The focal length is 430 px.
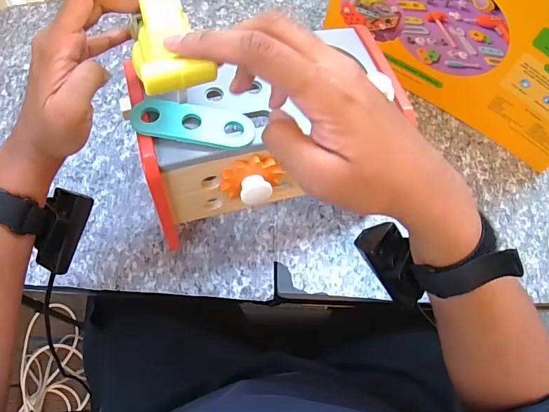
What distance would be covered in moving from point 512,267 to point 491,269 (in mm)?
15

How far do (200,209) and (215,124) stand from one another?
0.308ft

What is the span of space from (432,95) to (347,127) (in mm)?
430

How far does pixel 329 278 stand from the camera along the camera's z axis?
0.47m

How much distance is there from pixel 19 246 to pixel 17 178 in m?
0.05

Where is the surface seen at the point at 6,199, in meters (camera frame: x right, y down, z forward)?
(-0.186, -0.010, 0.260)

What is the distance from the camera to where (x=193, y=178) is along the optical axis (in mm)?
358

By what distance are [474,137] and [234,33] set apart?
1.604 feet

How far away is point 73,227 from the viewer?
1.044 ft

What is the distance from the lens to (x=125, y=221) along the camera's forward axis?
0.46 m

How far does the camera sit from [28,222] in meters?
0.28

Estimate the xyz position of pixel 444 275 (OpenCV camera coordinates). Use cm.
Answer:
(11.2, 4.2, 26.2)

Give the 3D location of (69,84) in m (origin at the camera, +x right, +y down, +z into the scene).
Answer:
(-0.127, -0.082, 0.246)

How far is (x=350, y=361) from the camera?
1.630 feet

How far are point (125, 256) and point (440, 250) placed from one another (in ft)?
1.09

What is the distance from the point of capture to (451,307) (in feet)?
0.90

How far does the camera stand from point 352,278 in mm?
468

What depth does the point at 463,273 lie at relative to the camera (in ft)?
0.83
